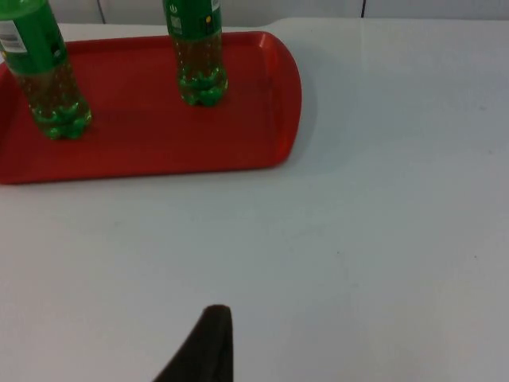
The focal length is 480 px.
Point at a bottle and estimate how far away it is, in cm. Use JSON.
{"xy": [33, 47], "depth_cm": 46.9}
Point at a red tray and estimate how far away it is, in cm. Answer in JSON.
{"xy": [144, 131], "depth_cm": 56.8}
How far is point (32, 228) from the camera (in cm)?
48.9
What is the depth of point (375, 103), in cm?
58.7
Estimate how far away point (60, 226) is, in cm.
49.0
